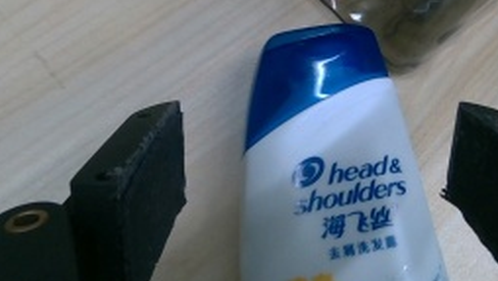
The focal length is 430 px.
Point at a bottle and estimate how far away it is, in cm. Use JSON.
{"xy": [346, 278], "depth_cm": 11.1}
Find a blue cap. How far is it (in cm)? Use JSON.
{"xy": [324, 57], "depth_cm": 13.4}
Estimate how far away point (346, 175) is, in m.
0.120
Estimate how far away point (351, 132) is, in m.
0.124
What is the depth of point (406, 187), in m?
0.122
